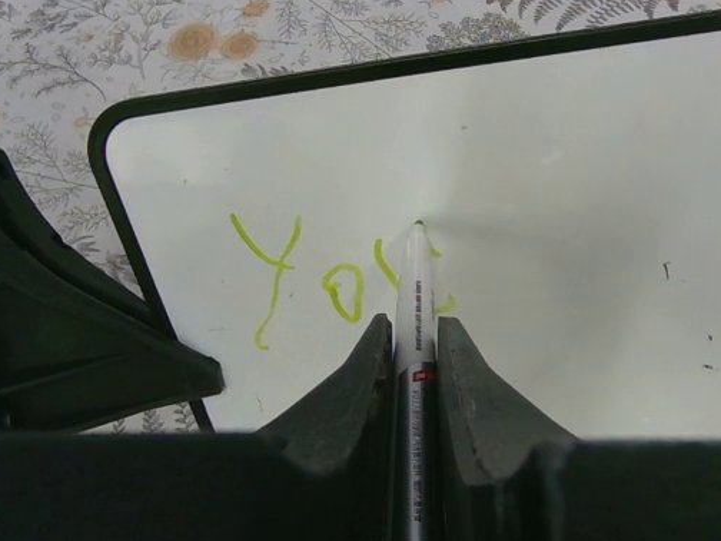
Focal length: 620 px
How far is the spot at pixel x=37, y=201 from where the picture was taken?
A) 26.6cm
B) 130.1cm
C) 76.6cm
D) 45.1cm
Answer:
D
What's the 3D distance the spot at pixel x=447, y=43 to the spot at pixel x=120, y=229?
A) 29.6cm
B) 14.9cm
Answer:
A
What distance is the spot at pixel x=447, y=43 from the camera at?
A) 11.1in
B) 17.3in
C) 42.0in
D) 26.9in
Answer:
B
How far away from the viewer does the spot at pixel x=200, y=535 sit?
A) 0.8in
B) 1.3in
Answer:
B
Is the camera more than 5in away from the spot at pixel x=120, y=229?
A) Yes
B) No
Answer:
A
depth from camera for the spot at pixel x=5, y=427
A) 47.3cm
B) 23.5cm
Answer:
B
